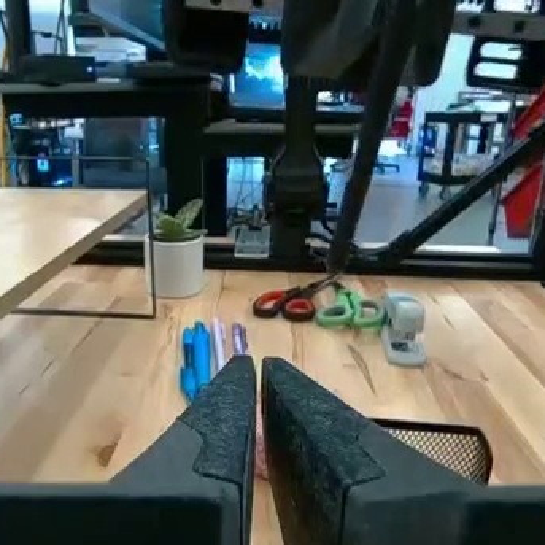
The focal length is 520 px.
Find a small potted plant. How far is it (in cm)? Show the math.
Pixel: (172, 245)
Edges: (173, 216), (173, 297)
Apparent size = 297 − 216 = 81 px
Physical size ≈ 10.3 cm
Distance = focal length × physical size / apparent size = 520 × 10.3 / 81 = 66.1 cm
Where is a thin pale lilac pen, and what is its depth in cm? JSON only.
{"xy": [218, 324], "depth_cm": 57.2}
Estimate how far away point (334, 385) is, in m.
0.460
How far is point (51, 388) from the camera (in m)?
0.455
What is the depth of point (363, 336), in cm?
55.2
